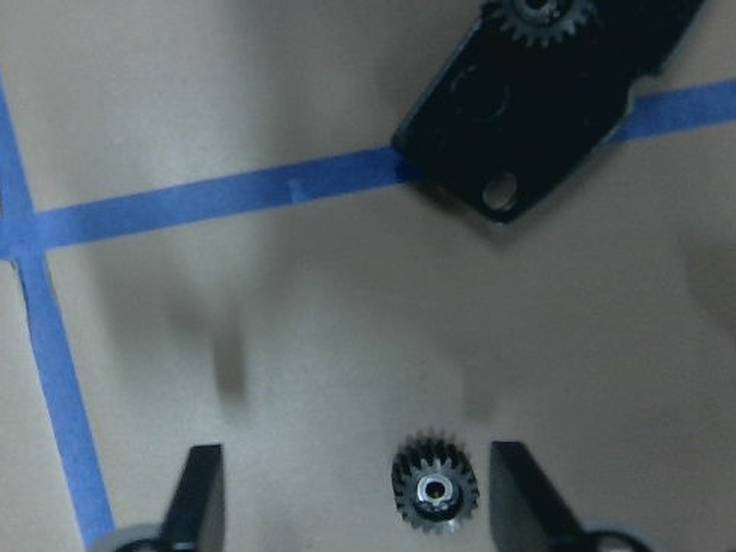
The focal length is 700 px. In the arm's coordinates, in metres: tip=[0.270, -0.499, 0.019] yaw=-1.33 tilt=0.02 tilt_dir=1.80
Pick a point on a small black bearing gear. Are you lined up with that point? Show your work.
Small black bearing gear: at (436, 484)
Where the gripper would land: (351, 435)
Offset right in the image ≈ 0.022 m
Offset up in the image ≈ -0.013 m
Image right, in the arm's axes = (cos(yaw), sin(yaw)) = (cos(-1.33), sin(-1.33)) = (0.238, -0.971)
Image up, in the arm's axes = (-sin(yaw), cos(yaw)) = (0.971, 0.238)
Move = offset right · image right + offset up · image up = 0.022 · (0.238, -0.971) + (-0.013) · (0.971, 0.238) = (-0.007, -0.024) m
New position = tip + move = (0.270, -0.499) + (-0.007, -0.024) = (0.263, -0.523) m
Length of the move = √((-0.007)² + (-0.024)²) = 0.025 m
Lined up (within 0.02 m)? 0.025 ≥ 0.02, so no
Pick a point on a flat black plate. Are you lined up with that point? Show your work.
Flat black plate: at (619, 32)
Where the gripper would land: (351, 435)
Offset right in the image ≈ 0.060 m
Offset up in the image ≈ 0.099 m
Image right, in the arm's axes = (cos(yaw), sin(yaw)) = (cos(-1.33), sin(-1.33)) = (0.238, -0.971)
Image up, in the arm's axes = (-sin(yaw), cos(yaw)) = (0.971, 0.238)
Move = offset right · image right + offset up · image up = 0.060 · (0.238, -0.971) + 0.099 · (0.971, 0.238) = (0.110, -0.035) m
New position = tip + move = (0.270, -0.499) + (0.110, -0.035) = (0.380, -0.534) m
Length of the move = √(0.110² + (-0.035)²) = 0.115 m
Lined up (within 0.02 m)? 0.115 ≥ 0.02, so no
